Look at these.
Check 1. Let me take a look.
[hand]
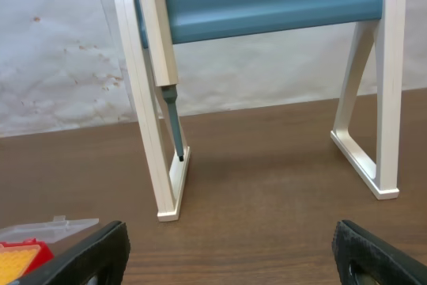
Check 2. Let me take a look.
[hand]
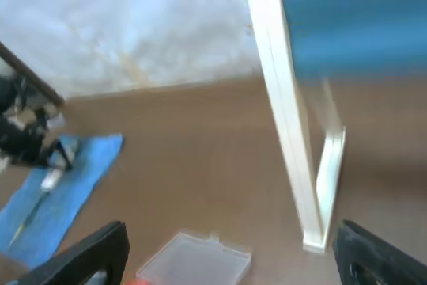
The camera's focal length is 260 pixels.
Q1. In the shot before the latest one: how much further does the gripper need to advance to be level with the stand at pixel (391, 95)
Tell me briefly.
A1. That'd be 8.4 inches.

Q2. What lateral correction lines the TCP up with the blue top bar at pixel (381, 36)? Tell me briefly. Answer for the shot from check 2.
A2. Approximately 3.2 inches to the right.

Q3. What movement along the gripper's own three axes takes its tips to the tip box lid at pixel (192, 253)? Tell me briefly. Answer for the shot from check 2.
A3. Head 2.2 inches to the left, 9.3 inches down and 6.9 inches forward.

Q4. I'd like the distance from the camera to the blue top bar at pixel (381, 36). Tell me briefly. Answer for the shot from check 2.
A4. About 5.6 inches.

